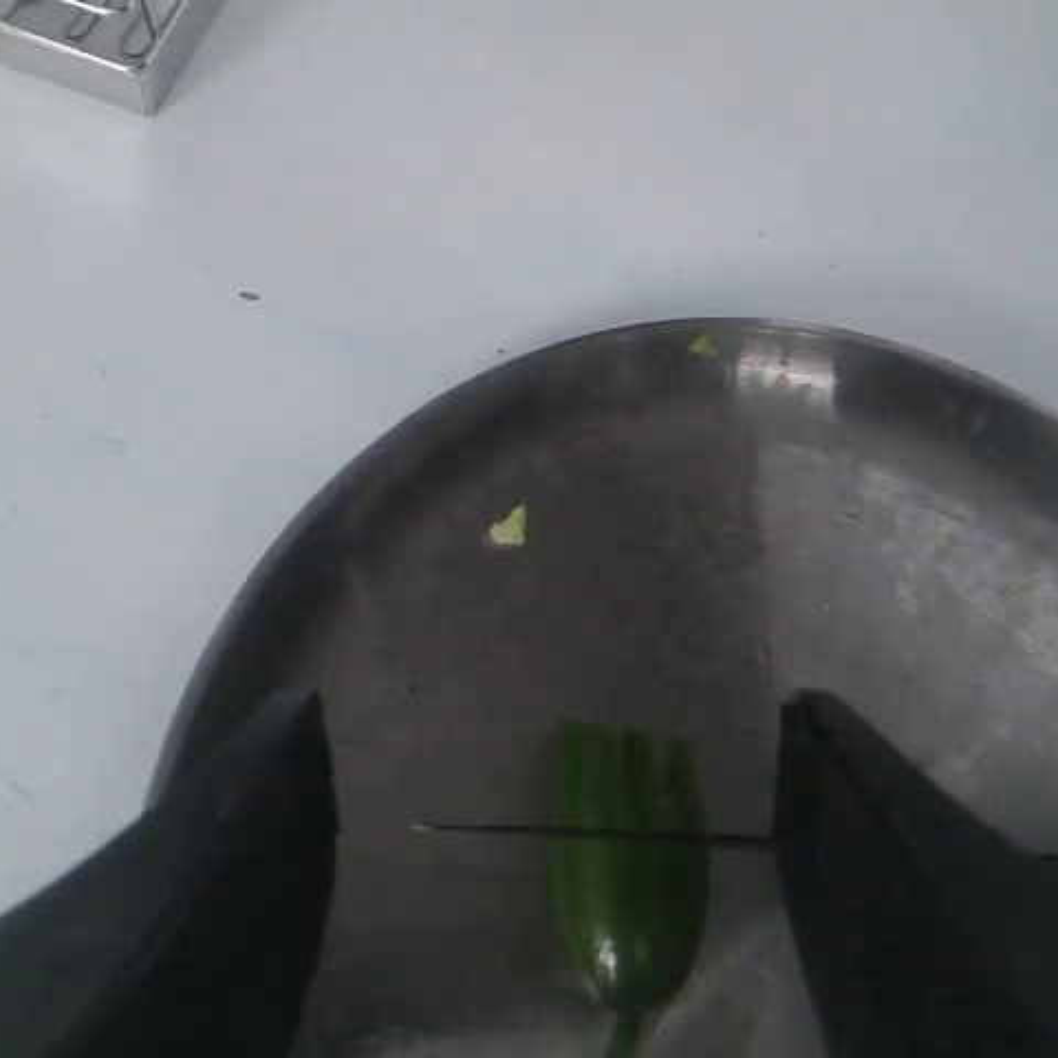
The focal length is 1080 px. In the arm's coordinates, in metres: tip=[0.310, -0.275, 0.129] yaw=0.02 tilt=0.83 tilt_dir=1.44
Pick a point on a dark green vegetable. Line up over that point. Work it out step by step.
Dark green vegetable: at (629, 871)
Spot straight below the gripper: (459, 884)
Error right in the picture: about 0.029 m
Error up in the picture: about 0.000 m
Picture right, in the arm's axes = (cos(yaw), sin(yaw)) = (cos(0.02), sin(0.02)) = (1.000, 0.020)
Picture up, in the arm's axes = (-sin(yaw), cos(yaw)) = (-0.020, 1.000)
Move = error right * picture right + error up * picture up = 0.029 * (1.000, 0.020) + 0.000 * (-0.020, 1.000) = (0.029, 0.001) m
Goal = tip + move = (0.310, -0.275) + (0.029, 0.001) = (0.339, -0.274) m
Distance to move = sqrt(0.029^2 + 0.001^2) = 0.029 m
Lined up before moving (within 0.02 m)? 0.029 >= 0.02, so no
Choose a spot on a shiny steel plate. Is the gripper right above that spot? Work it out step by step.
Shiny steel plate: at (922, 508)
Spot straight below the gripper: (459, 884)
Error right in the picture: about 0.111 m
Error up in the picture: about 0.089 m
Picture right, in the arm's axes = (cos(yaw), sin(yaw)) = (cos(0.02), sin(0.02)) = (1.000, 0.020)
Picture up, in the arm's axes = (-sin(yaw), cos(yaw)) = (-0.020, 1.000)
Move = error right * picture right + error up * picture up = 0.111 * (1.000, 0.020) + 0.089 * (-0.020, 1.000) = (0.109, 0.091) m
Goal = tip + move = (0.310, -0.275) + (0.109, 0.091) = (0.419, -0.184) m
Distance to move = sqrt(0.109^2 + 0.091^2) = 0.142 m
Lined up (within 0.02 m)? 0.142 >= 0.02, so no
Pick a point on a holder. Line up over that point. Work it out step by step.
Holder: at (62, 34)
Spot straight below the gripper: (459, 884)
Error right in the picture: about -0.110 m
Error up in the picture: about 0.202 m
Picture right, in the arm's axes = (cos(yaw), sin(yaw)) = (cos(0.02), sin(0.02)) = (1.000, 0.020)
Picture up, in the arm's axes = (-sin(yaw), cos(yaw)) = (-0.020, 1.000)
Move = error right * picture right + error up * picture up = -0.110 * (1.000, 0.020) + 0.202 * (-0.020, 1.000) = (-0.114, 0.200) m
Goal = tip + move = (0.310, -0.275) + (-0.114, 0.200) = (0.196, -0.075) m
Distance to move = sqrt((-0.114)^2 + 0.200^2) = 0.230 m
Lined up before moving (within 0.02 m)? 0.230 >= 0.02, so no
